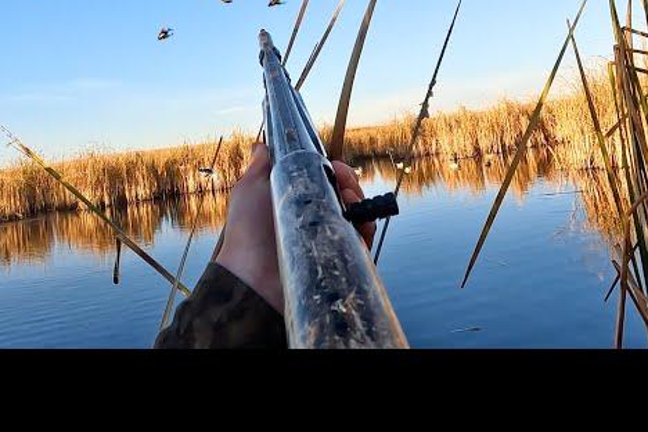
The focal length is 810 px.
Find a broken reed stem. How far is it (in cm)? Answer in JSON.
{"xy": [418, 122], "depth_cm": 107.5}
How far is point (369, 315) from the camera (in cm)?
51.5
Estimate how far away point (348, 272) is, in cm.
54.6
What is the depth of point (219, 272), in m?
0.86
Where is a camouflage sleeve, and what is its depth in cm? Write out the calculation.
Location: (223, 317)
Opposite edges: (175, 317), (284, 320)
Size in the image = √((284 − 175)² + (320 − 317)²) = 109 px
True size ≈ 11.3 cm
Distance from the camera = focal length × true size / size in the image = 810 × 11.3 / 109 = 84.0 cm
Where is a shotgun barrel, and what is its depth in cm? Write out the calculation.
Location: (319, 230)
Opposite edges: (261, 31), (355, 346)
Size in the image = √((355 − 261)² + (346 − 31)²) = 329 px
True size ≈ 23.6 cm
Distance from the camera = focal length × true size / size in the image = 810 × 23.6 / 329 = 58.1 cm
